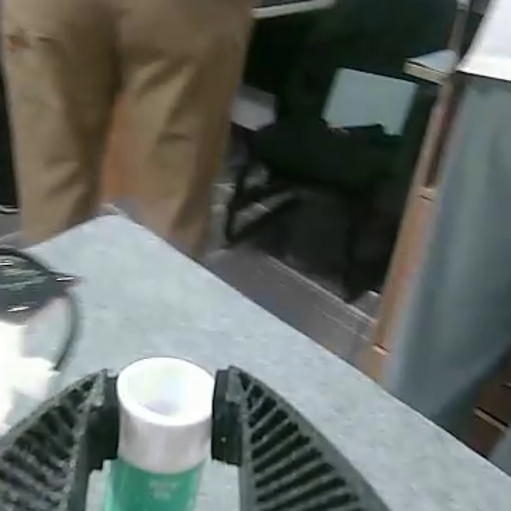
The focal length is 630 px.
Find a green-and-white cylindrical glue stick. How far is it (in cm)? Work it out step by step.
Position in the image: (152, 491)
Opposite edges: (105, 486), (195, 498)
Apparent size = sqrt((195 - 105)**2 + (498 - 486)**2) = 91 px
True size ~ 2.0 cm
Distance from the camera = focal length * true size / apparent size = 630 * 2.0 / 91 = 13.8 cm
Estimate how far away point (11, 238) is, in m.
1.81
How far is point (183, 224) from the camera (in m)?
1.01
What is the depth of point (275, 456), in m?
0.10
